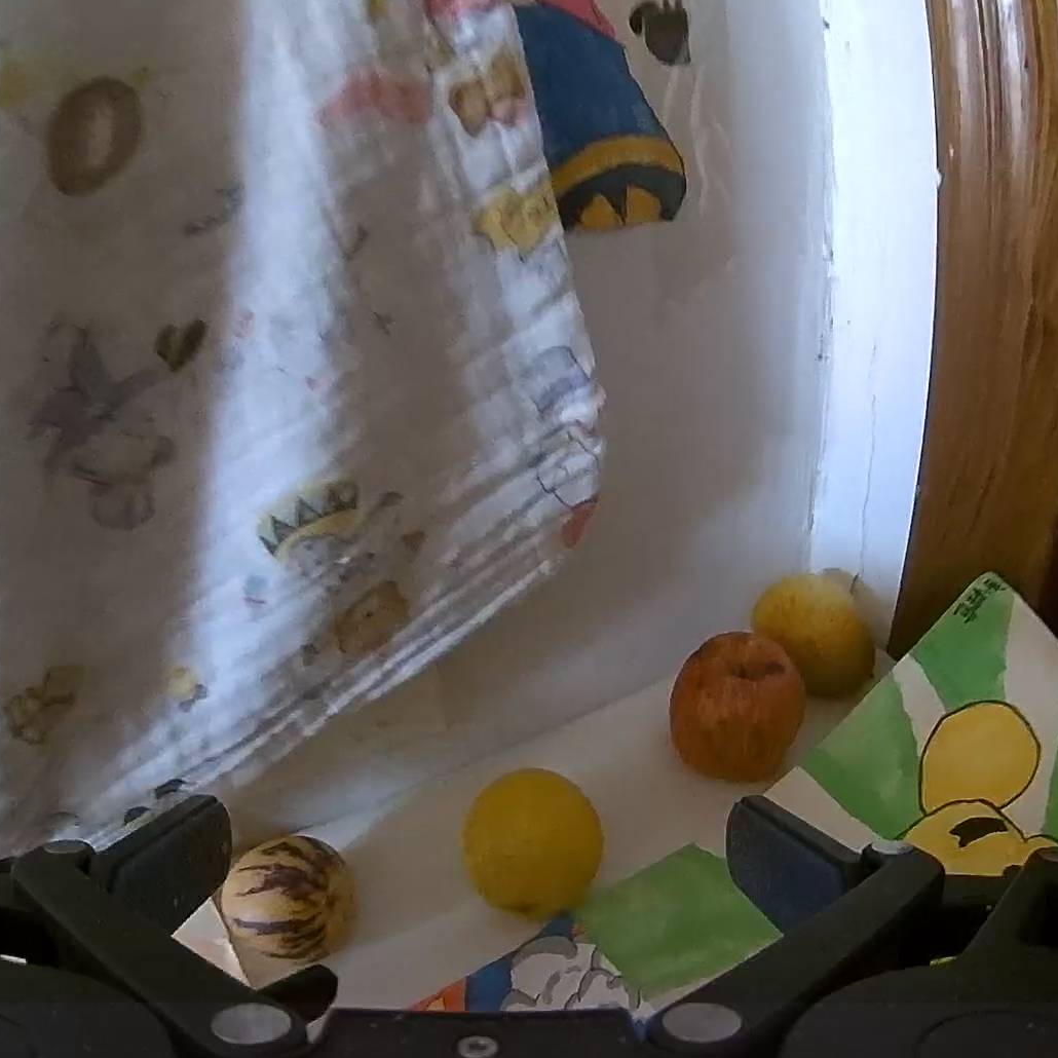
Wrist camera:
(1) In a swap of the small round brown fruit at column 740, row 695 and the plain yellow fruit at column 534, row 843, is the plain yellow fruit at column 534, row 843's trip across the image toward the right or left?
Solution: right
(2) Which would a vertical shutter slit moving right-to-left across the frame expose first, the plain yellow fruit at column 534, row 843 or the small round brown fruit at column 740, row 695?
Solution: the small round brown fruit
